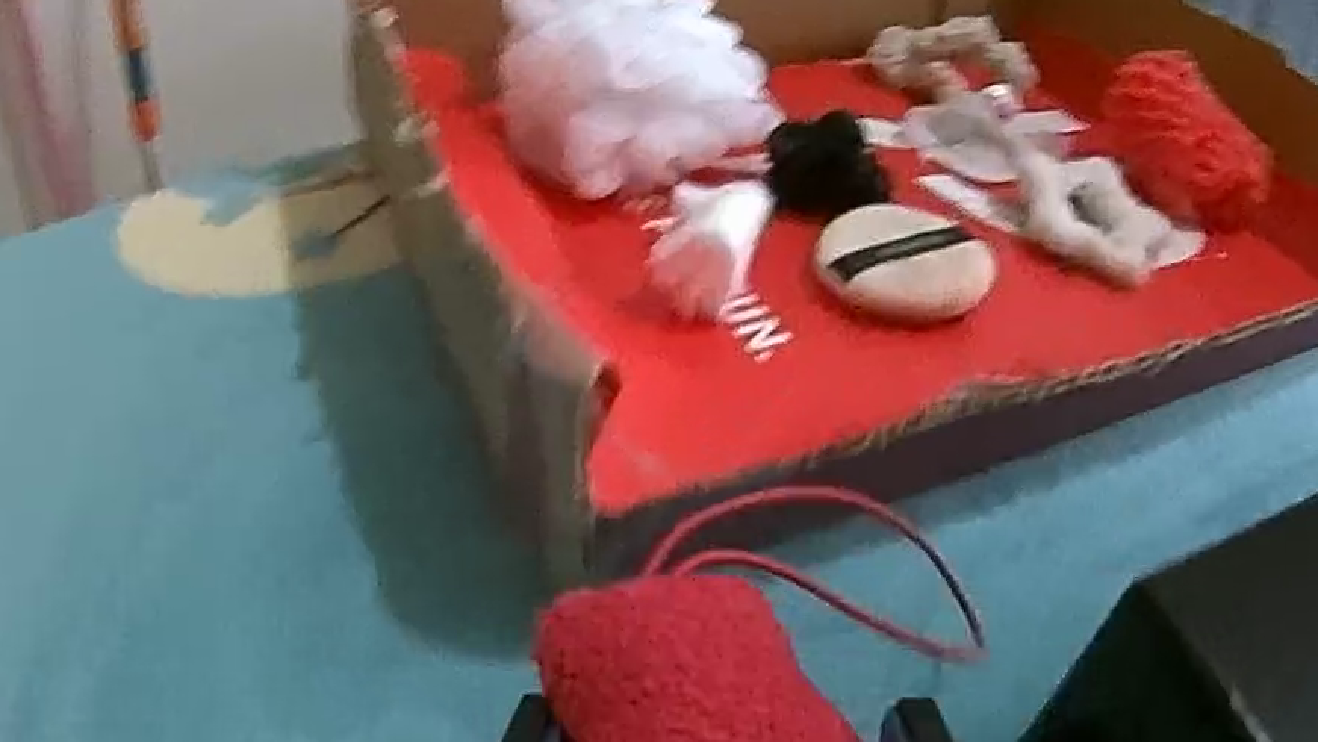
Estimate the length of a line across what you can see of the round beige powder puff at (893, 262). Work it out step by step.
Physical size ≈ 5.5 cm
Edge pixels: (814, 244), (993, 285)
Apparent size = √((993 - 814)² + (285 - 244)²) = 184 px
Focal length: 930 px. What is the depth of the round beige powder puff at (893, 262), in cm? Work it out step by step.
Depth = focal length × physical size / apparent size = 930 × 5.5 / 184 = 27.8 cm
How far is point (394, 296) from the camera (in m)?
0.262
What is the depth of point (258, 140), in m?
1.152
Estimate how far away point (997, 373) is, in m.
0.251
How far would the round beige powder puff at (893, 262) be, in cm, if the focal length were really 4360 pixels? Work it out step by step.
Depth = focal length × physical size / apparent size = 4360 × 5.5 / 184 = 130.3 cm
